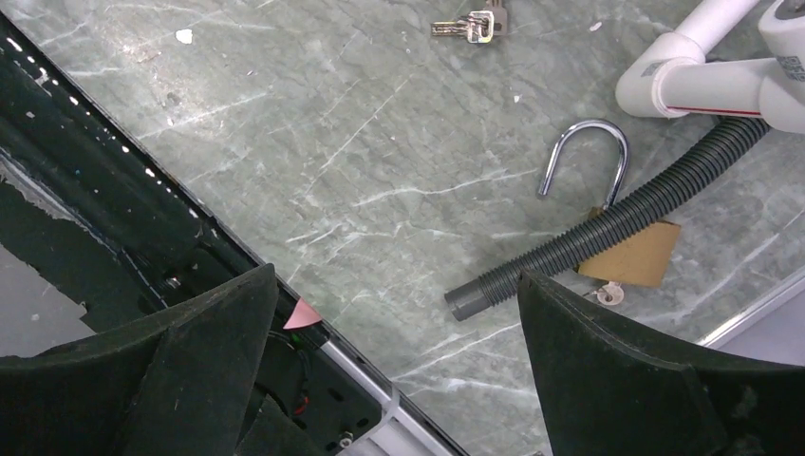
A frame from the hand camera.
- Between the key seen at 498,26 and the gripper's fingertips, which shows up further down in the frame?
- The gripper's fingertips
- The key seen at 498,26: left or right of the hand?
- Right
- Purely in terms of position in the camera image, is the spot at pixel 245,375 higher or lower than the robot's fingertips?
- Lower
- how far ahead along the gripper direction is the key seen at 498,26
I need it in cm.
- 18.4 cm
